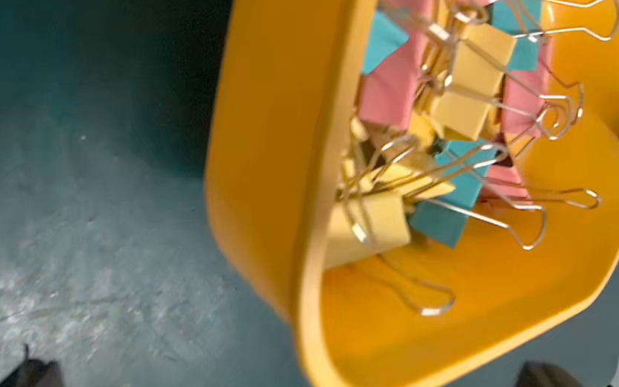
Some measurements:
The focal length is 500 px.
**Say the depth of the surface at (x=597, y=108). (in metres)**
Around 0.269 metres.

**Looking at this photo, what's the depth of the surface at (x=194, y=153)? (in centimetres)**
The depth is 18.6 centimetres.

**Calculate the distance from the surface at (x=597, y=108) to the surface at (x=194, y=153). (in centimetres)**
My estimate is 21.5 centimetres.

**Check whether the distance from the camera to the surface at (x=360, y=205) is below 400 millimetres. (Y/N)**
Y

